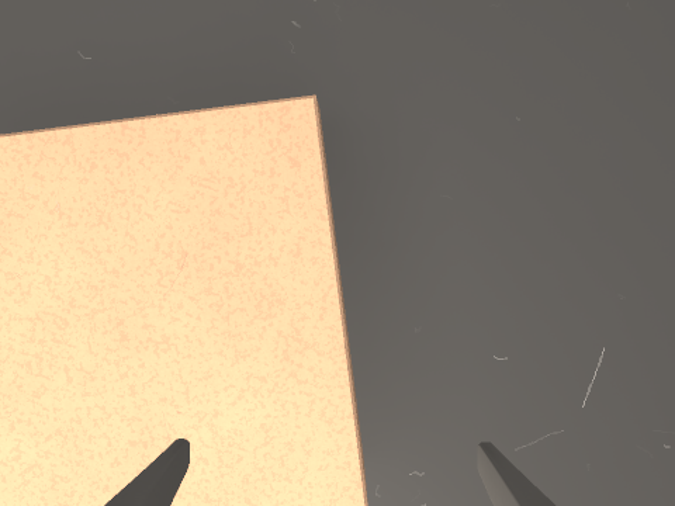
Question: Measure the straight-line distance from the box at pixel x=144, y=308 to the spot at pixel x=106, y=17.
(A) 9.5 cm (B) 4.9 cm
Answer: A

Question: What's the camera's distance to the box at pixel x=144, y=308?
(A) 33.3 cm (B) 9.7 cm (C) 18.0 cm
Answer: C

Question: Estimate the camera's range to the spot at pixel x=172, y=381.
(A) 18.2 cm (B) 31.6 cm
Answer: A

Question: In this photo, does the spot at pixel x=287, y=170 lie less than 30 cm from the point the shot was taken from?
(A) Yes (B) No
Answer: A

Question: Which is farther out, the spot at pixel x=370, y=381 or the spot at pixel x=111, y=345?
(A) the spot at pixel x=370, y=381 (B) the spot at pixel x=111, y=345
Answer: A

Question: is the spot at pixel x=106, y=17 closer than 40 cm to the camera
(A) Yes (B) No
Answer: A

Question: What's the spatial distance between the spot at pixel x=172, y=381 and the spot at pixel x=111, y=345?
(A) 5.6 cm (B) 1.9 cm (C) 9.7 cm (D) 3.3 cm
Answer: B

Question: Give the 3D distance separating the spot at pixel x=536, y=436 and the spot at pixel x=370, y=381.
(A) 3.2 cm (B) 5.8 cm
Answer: B

